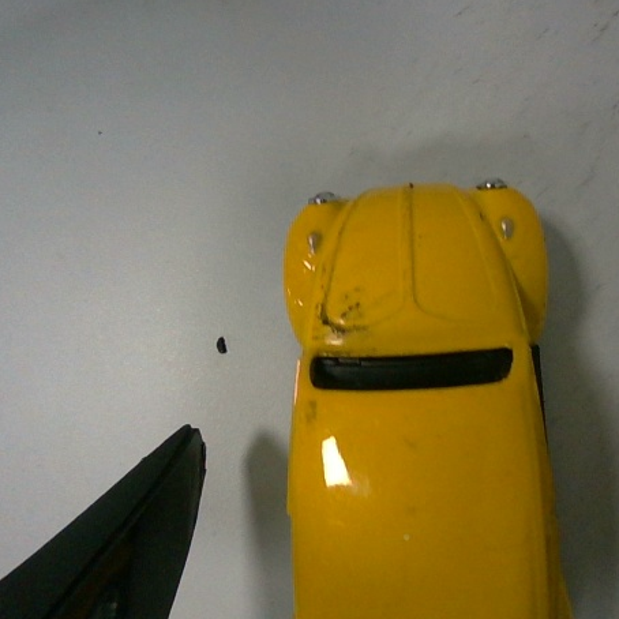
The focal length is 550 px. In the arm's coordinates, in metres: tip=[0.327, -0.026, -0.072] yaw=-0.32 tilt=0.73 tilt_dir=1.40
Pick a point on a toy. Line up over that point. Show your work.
Toy: at (415, 412)
Spot straight below the gripper: (403, 430)
Error right in the image ≈ 0.002 m
Error up in the image ≈ 0.003 m
Image right, in the arm's axes = (cos(yaw), sin(yaw)) = (cos(-0.32), sin(-0.32)) = (0.949, -0.315)
Image up, in the arm's axes = (-sin(yaw), cos(yaw)) = (0.315, 0.949)
Move = error right * image right + error up * image up = 0.002 * (0.949, -0.315) + 0.003 * (0.315, 0.949) = (0.003, 0.002) m
New position = tip + move = (0.327, -0.026) + (0.003, 0.002) = (0.330, -0.024) m
Length of the move = sqrt(0.003^2 + 0.002^2) = 0.004 m
Lined up before moving (within 0.02 m)? 0.004 < 0.02, so yes
